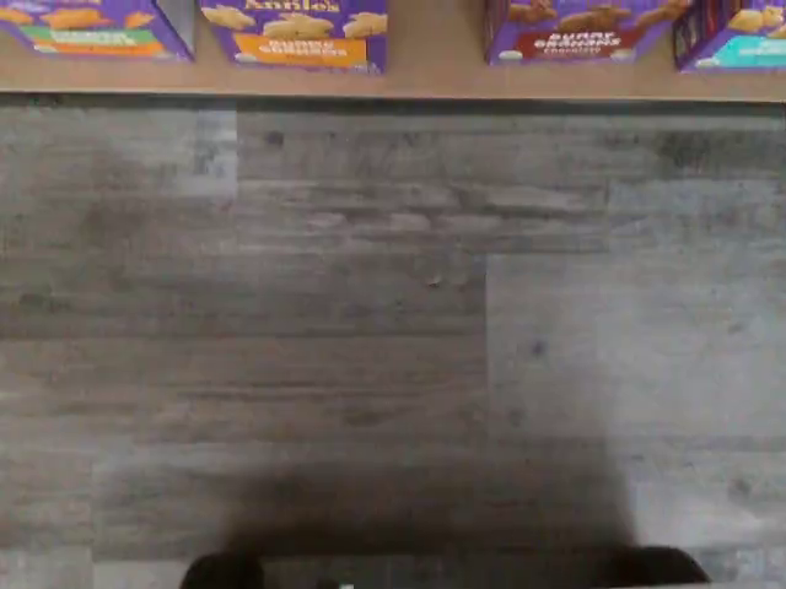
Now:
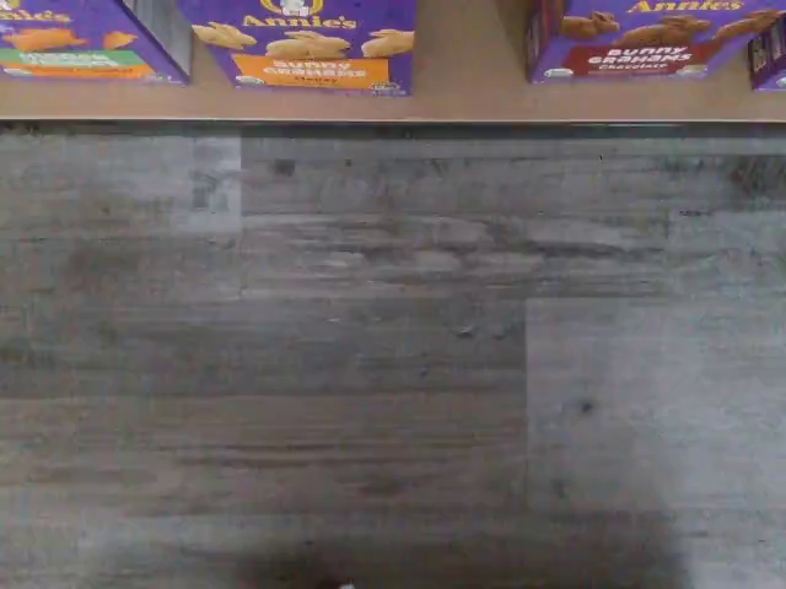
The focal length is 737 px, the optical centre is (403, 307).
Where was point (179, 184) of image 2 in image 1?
[182, 152]
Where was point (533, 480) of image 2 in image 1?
[492, 411]
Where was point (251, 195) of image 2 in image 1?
[245, 163]
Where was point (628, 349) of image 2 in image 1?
[574, 298]
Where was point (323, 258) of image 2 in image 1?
[309, 218]
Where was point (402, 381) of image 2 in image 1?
[378, 325]
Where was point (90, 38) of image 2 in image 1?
[113, 18]
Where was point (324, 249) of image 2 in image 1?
[310, 210]
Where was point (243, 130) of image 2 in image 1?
[239, 105]
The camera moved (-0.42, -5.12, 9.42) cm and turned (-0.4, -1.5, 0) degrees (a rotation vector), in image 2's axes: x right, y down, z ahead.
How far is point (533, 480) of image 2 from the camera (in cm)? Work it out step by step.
Same point in image 1: (492, 411)
Lens distortion: small
Without the rotation = (492, 411) rotated by (0.4, 1.5, 0) degrees = (512, 406)
Shift in y = 406 - 480 = -74 px
Pixels from centre = 406 - 307 = 99 px
Depth = (focal length × move down - pixels from centre × move ahead) / shift = (737 × (-5.12) - 99 × 9.42) / (-74) = (-3773.44 - 932.58) / (-74) = -4706.02 / (-74) = 63.6 cm
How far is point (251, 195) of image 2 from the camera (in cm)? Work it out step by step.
Same point in image 1: (245, 163)
Lens distortion: small
Without the rotation = (245, 163) rotated by (0.4, 1.5, 0) degrees = (265, 158)
Shift in y = 158 - 195 = -37 px
Pixels from centre = 158 - 307 = -149 px
Depth = (focal length × move down - pixels from centre × move ahead) / shift = (737 × (-5.12) - (-149) × 9.42) / (-37) = (-3773.44 - (-1403.58)) / (-37) = -2369.86 / (-37) = 64.1 cm
